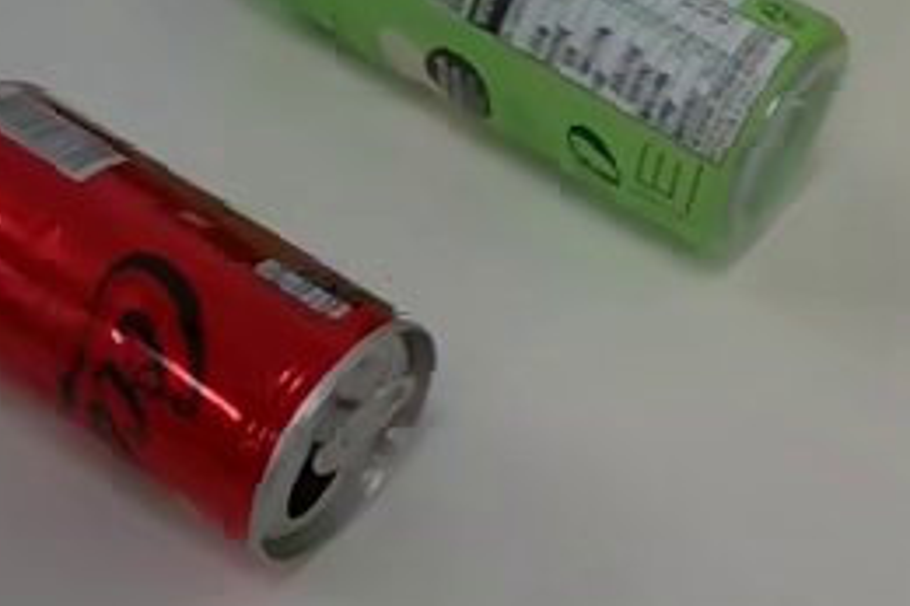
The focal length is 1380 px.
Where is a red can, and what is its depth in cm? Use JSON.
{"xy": [229, 366], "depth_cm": 23.7}
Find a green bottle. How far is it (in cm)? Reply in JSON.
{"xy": [642, 71], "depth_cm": 31.4}
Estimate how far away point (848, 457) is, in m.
0.314
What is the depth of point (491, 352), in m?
0.315
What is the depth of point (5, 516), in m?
0.263
